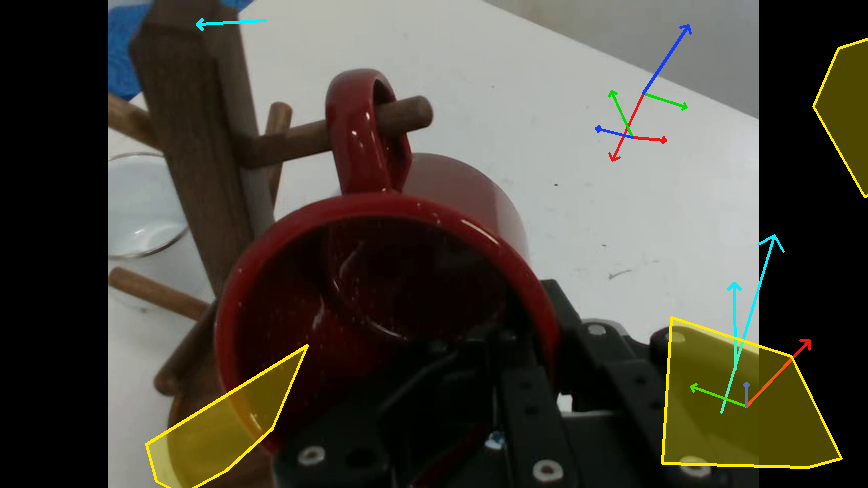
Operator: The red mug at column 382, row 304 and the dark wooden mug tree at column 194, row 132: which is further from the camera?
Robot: The red mug is more distant.
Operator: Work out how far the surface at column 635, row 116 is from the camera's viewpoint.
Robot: That's 23.9 inches.
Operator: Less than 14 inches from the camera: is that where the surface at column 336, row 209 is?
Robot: Yes
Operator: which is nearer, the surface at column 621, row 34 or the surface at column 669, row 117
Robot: The surface at column 669, row 117 is closer to the camera.
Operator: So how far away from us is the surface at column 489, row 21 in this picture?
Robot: The depth is 26.2 inches.
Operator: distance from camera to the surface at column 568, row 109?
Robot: Roughly 23.7 inches from the viewpoint.
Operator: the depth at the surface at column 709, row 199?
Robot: About 21.9 inches from the camera.
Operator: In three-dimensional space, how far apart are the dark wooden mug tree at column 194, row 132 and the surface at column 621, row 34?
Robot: ~29.9 inches
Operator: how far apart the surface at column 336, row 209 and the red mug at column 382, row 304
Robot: They're about 3.1 inches apart.
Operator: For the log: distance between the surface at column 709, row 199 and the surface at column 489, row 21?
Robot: Close to 11.6 inches.
